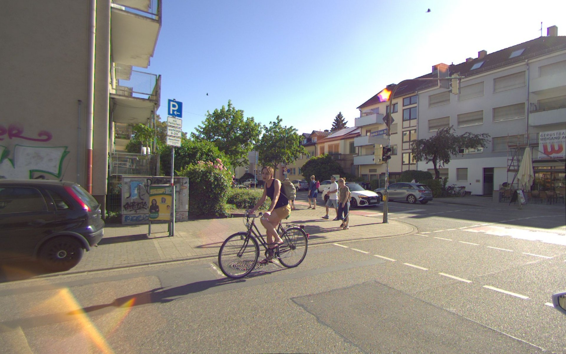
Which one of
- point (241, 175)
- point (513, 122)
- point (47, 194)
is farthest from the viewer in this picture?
point (241, 175)

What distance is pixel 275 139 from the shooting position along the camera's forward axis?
43279 millimetres

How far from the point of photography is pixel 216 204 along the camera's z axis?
10.5 m

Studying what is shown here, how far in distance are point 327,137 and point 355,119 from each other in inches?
348

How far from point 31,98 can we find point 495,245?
12546mm

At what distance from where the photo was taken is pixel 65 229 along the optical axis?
15.6 ft

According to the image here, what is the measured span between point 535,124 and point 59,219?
33689mm

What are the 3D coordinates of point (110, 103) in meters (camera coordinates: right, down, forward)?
(-5.85, -2.43, 9.72)

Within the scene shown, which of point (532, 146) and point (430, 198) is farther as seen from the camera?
point (532, 146)

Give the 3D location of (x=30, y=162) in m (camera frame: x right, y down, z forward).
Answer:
(-6.95, -0.43, 7.91)

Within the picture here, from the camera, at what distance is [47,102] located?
8.07m

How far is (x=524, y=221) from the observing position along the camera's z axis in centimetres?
1082

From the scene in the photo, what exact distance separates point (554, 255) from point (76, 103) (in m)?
12.6

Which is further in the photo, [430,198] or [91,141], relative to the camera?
[430,198]

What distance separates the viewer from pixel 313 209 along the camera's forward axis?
1397 centimetres

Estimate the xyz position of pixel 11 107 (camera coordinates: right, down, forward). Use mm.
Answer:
(-7246, -1824, 7697)

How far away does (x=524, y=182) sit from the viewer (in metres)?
24.0

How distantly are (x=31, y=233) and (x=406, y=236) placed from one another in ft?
27.1

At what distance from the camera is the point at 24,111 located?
7.84m

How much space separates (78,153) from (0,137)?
5.58ft

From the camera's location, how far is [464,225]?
1012 cm

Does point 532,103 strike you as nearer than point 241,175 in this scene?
Yes

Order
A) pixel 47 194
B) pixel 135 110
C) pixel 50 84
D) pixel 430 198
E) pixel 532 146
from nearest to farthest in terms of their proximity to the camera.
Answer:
pixel 47 194
pixel 50 84
pixel 135 110
pixel 430 198
pixel 532 146
